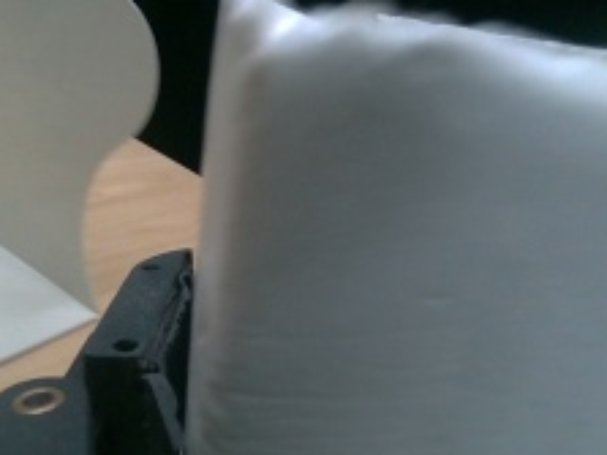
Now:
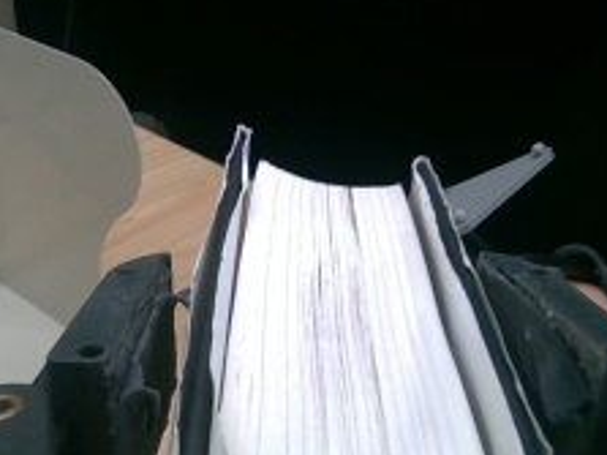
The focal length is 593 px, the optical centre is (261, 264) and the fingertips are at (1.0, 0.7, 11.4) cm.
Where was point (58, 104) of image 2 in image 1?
[77, 31]
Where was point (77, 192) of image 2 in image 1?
[71, 129]
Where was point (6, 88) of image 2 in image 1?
[24, 11]
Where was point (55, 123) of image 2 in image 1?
[70, 50]
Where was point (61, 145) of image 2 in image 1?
[71, 73]
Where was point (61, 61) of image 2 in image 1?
out of view
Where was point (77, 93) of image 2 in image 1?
[100, 24]
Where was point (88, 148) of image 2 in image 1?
[100, 76]
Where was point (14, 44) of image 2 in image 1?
out of view
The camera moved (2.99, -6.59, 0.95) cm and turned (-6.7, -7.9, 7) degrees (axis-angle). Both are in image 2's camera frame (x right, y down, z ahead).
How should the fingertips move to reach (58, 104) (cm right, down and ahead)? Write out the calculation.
In image 1: (77, 31)
Lens distortion: small
Without the rotation = (77, 31) rotated by (6.7, 7.9, -7) degrees = (125, -23)
Shift in y = -23 - 104 = -127 px
Pixels from centre = -23 - 264 = -287 px
Depth = (focal length * move down - pixels from centre * move ahead) / shift = (593 * (-6.59) - (-287) * 0.95) / (-127) = (-3907.87 - (-272.65)) / (-127) = -3635.22 / (-127) = 28.6 cm
Right of the camera = (x - centre x) * depth / focal length = (58 - 261) * 28.6 / 593 = -9.8 cm
Down from the camera = (y - centre y) * depth / focal length = (104 - 264) * 28.6 / 593 = -7.7 cm
Offset = (right, down, depth) - fingertips = (-9.8, -7.7, 28.6) - (1.0, 0.7, 11.4) = (-10.8, -8.4, 17.2) cm
Is that point where the fingertips would close? no
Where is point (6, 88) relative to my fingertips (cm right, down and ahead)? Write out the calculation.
In image 1: (24, 11)
Lens distortion: small
Without the rotation = (24, 11) rotated by (6.7, 7.9, -7) degrees = (71, -34)
Shift in y = -34 - 88 = -122 px
Pixels from centre = -34 - 264 = -298 px
Depth = (focal length * move down - pixels from centre * move ahead) / shift = (593 * (-6.59) - (-298) * 0.95) / (-122) = (-3907.87 - (-283.1)) / (-122) = -3624.77 / (-122) = 29.7 cm
Right of the camera = (x - centre x) * depth / focal length = (6 - 261) * 29.7 / 593 = -12.8 cm
Down from the camera = (y - centre y) * depth / focal length = (88 - 264) * 29.7 / 593 = -8.8 cm
Offset = (right, down, depth) - fingertips = (-12.8, -8.8, 29.7) - (1.0, 0.7, 11.4) = (-13.8, -9.5, 18.3) cm
Is that point where the fingertips would close? no
